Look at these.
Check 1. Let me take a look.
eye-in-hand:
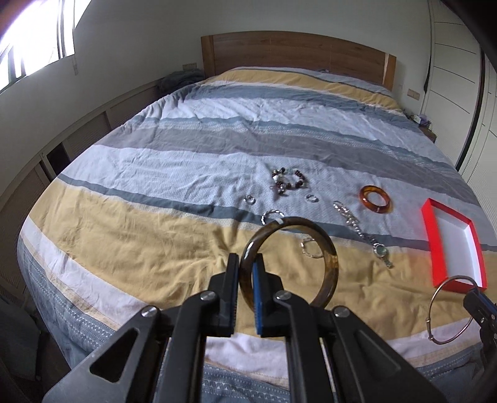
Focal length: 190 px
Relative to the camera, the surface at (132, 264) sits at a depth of 0.256 m.
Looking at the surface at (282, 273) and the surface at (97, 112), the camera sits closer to the surface at (282, 273).
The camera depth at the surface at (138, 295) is 0.222 m.
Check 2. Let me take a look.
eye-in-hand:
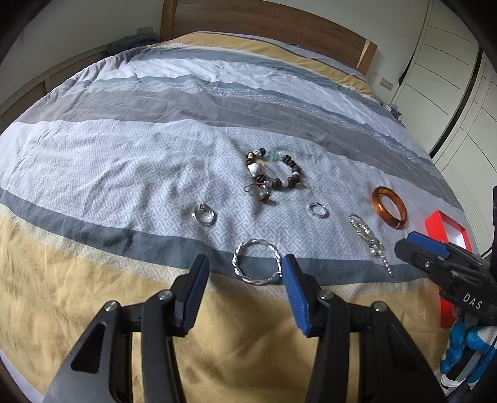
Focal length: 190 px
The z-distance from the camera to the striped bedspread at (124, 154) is 0.186 m.
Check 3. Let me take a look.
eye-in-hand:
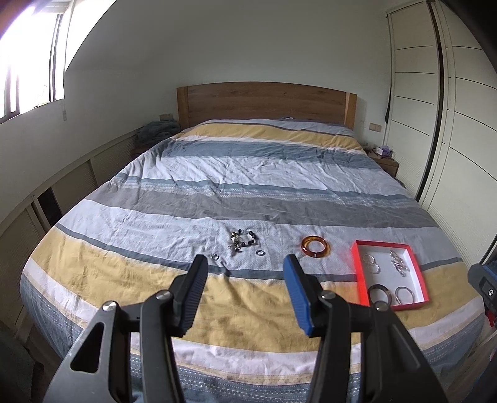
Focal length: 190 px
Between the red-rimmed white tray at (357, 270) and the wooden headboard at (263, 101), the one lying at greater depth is the wooden headboard.
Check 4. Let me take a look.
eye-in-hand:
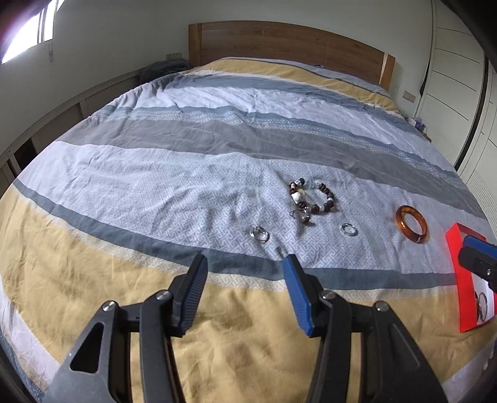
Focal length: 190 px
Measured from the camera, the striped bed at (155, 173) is 0.271 m away.
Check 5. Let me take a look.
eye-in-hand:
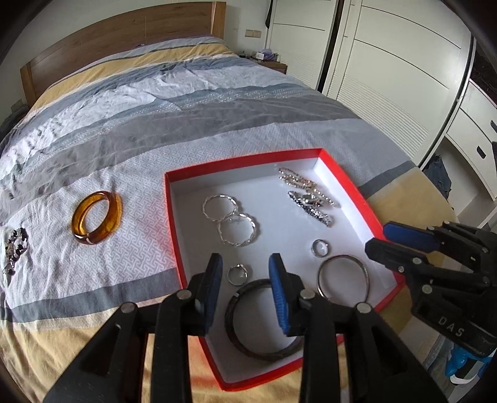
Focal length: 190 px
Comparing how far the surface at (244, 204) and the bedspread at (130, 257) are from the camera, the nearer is the bedspread at (130, 257).
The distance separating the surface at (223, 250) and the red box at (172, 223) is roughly 0.056 m.
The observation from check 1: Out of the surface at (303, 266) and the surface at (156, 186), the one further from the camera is the surface at (156, 186).
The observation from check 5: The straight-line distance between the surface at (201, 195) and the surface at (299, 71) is 1.614 m.
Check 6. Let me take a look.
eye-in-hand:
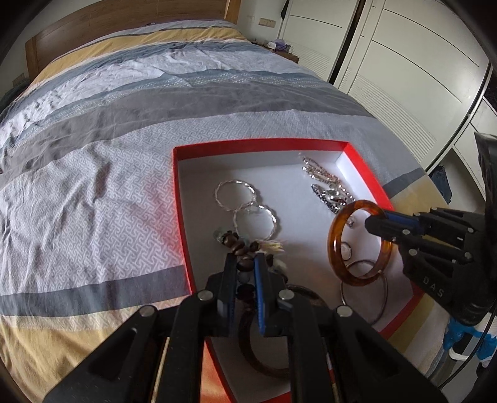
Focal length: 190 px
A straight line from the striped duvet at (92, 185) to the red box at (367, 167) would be 0.307 m long.
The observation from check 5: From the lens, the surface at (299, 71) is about 1.248 m away.
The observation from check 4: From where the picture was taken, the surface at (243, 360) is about 0.117 m away.
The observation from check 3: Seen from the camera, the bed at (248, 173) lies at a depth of 0.884 m.
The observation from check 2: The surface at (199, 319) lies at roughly 0.111 m from the camera.
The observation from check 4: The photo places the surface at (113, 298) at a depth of 0.140 m.
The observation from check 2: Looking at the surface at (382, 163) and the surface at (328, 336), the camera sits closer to the surface at (328, 336).
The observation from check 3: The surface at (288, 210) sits 0.634 m from the camera.
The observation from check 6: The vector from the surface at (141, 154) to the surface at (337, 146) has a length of 0.231 m.
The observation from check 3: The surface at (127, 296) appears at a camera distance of 0.342 m.
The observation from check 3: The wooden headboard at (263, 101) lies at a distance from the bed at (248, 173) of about 1.181 m.
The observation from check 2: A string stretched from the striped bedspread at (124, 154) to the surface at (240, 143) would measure 0.146 m.
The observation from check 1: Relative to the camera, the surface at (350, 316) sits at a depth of 0.061 m.
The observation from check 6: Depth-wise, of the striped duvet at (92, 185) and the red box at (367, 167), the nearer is the striped duvet.
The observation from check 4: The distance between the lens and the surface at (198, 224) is 0.210 m.
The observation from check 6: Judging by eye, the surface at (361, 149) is 0.268 m from the camera.
